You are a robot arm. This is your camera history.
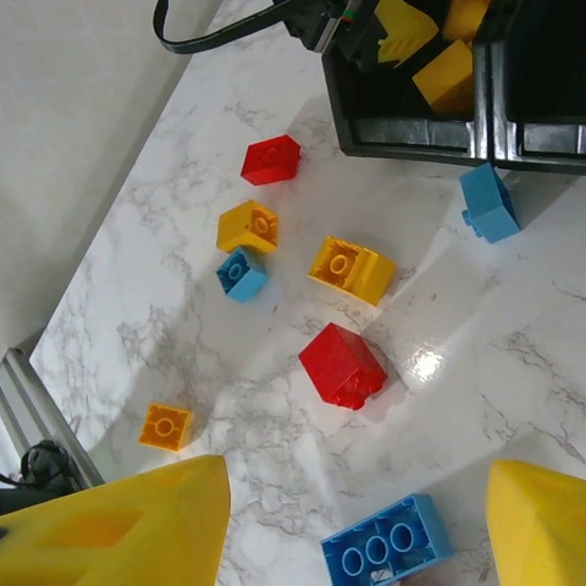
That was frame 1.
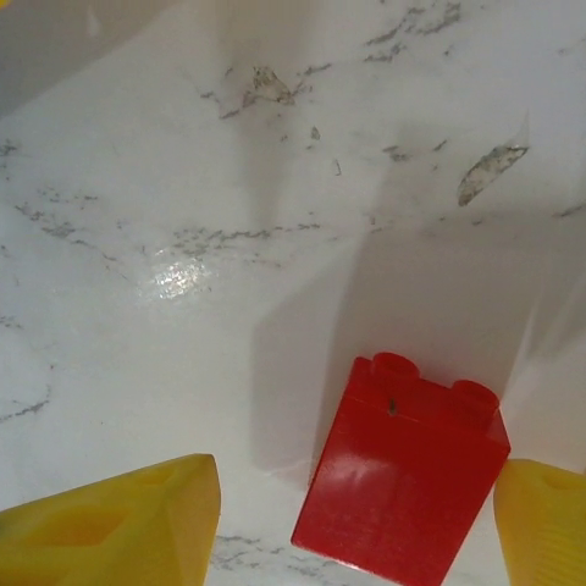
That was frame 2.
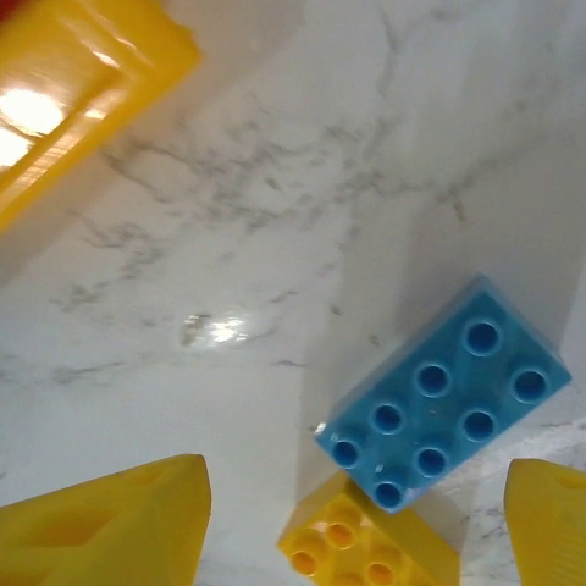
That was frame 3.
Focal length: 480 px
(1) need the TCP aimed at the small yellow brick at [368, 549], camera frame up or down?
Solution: down
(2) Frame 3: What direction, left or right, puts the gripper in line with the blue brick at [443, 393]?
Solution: right
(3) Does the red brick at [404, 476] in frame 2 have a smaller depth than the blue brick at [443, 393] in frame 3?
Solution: yes
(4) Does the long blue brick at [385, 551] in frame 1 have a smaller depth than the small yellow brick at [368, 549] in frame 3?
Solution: no
